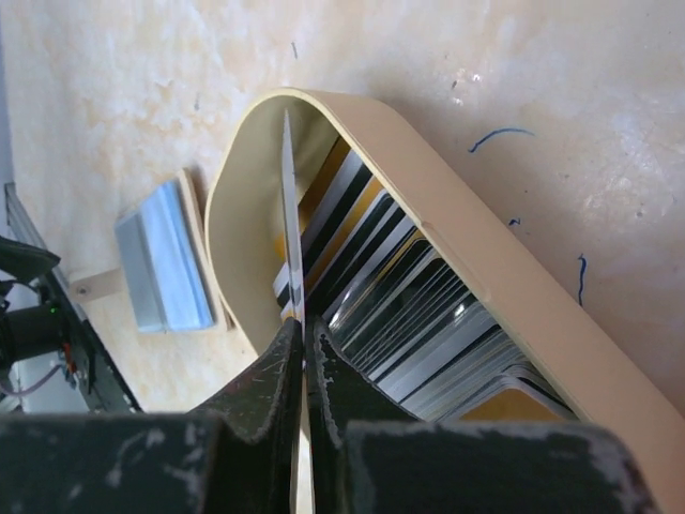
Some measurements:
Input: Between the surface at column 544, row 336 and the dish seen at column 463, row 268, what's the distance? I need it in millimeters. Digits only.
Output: 25
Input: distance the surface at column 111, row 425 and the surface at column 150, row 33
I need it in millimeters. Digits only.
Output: 326
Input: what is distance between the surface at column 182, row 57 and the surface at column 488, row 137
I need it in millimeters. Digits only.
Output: 204
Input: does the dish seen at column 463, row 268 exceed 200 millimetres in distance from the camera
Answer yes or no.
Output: No
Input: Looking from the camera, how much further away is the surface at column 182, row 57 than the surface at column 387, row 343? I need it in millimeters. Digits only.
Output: 123
